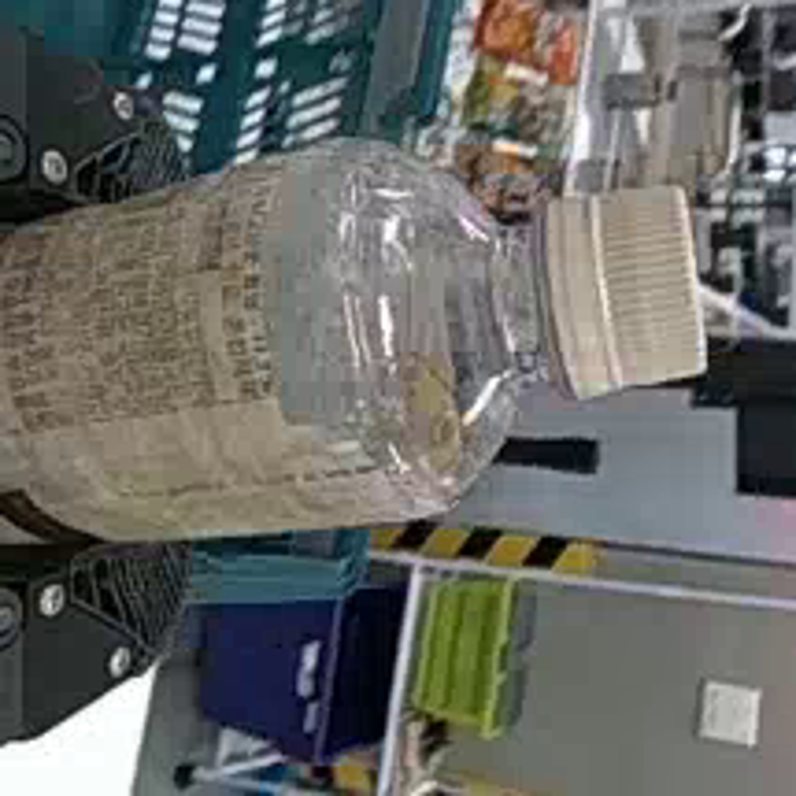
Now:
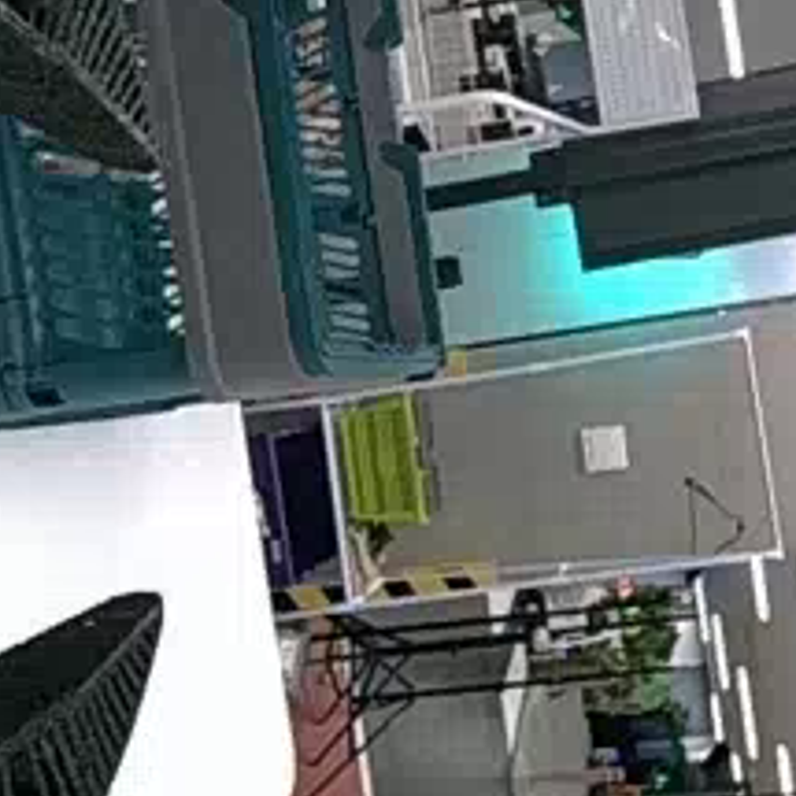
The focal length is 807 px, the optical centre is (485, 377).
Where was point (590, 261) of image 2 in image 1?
[745, 483]
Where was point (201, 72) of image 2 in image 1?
out of view
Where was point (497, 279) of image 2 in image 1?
[648, 478]
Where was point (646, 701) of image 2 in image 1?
out of view
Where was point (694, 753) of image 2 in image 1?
out of view
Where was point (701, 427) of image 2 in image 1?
out of view
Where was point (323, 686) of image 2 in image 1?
out of view
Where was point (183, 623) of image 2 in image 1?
out of view
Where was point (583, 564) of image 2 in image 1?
out of view
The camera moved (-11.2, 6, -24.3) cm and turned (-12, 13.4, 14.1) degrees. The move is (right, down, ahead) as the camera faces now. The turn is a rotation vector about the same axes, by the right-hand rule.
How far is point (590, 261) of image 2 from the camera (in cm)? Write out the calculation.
Same point in image 1: (745, 483)
Lens distortion: small
Without the rotation = (745, 483) rotated by (12, -13.4, -14.1) degrees = (546, 272)
Parallax in x = 546 − 590 = -44 px
Pixels from centre = 546 − 485 = 61 px
Depth = (focal length × move right − pixels from centre × move ahead) / parallax = (807 × (-11.2) − 61 × (-24.3)) / (-44) = (-9038.4 − (-1482.3)) / (-44) = -7556.1 / (-44) = 171.7 cm
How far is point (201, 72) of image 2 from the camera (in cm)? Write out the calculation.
Same point in image 1: out of view, so can't triangulate
Depth by eye ≈ 33.8 cm
